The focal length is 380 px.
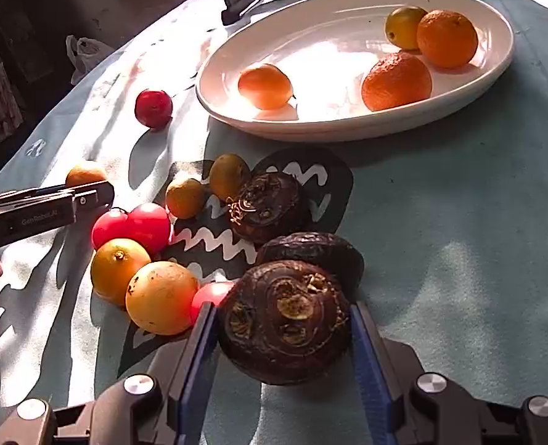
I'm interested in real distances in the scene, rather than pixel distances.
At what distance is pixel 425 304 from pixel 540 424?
0.089 m

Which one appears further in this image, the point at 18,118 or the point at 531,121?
the point at 18,118

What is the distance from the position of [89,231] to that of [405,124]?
239 millimetres

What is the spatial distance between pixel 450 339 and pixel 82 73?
4.542 feet

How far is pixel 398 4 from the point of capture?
32.5cm

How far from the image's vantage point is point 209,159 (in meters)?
0.273

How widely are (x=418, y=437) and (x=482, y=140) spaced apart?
18.2 cm

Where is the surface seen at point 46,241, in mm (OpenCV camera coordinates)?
(-200, 17, 290)

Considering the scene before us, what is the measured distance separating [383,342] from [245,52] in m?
0.321

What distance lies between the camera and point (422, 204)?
0.180 m

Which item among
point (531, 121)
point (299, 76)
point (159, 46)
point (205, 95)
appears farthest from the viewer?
point (159, 46)

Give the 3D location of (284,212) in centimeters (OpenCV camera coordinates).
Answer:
(0.5, -0.5, 19.2)

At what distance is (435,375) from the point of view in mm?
77

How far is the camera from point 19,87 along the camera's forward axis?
157.4cm

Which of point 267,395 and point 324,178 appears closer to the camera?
point 267,395

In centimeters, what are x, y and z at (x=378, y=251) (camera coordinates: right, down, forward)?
(4.9, 1.4, 17.3)

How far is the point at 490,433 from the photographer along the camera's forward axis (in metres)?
0.063

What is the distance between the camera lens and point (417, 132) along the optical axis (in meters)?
0.215

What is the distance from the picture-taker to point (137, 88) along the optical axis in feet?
1.410

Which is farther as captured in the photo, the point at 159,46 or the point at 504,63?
the point at 159,46

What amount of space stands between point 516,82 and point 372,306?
0.610 ft

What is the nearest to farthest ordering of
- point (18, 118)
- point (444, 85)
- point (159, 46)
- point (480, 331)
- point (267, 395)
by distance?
1. point (480, 331)
2. point (267, 395)
3. point (444, 85)
4. point (159, 46)
5. point (18, 118)

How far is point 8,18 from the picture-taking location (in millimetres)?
1266
